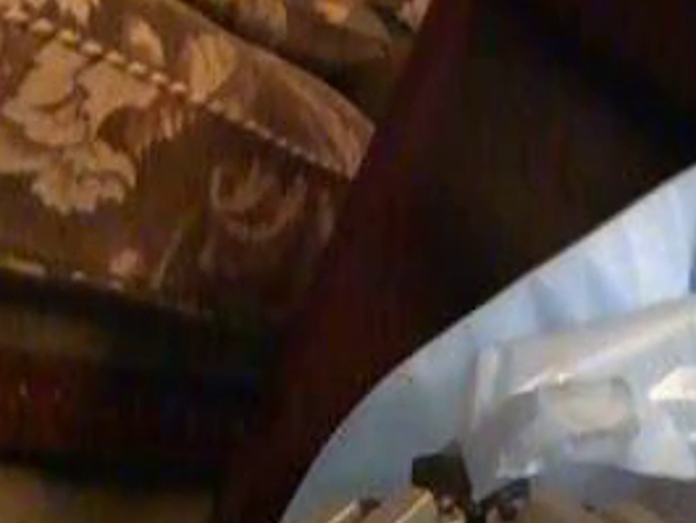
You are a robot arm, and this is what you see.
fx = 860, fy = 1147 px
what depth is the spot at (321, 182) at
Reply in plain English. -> The depth of the spot at (321, 182) is 102.4 centimetres.
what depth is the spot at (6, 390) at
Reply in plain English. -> The depth of the spot at (6, 390) is 95.8 centimetres.
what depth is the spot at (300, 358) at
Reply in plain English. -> The depth of the spot at (300, 358) is 65.7 centimetres.
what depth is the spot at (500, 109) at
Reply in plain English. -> The depth of the spot at (500, 109) is 58.0 centimetres.
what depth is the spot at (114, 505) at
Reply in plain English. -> The depth of the spot at (114, 505) is 111.9 centimetres.
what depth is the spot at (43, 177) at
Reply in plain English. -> The depth of the spot at (43, 177) is 79.1 centimetres.
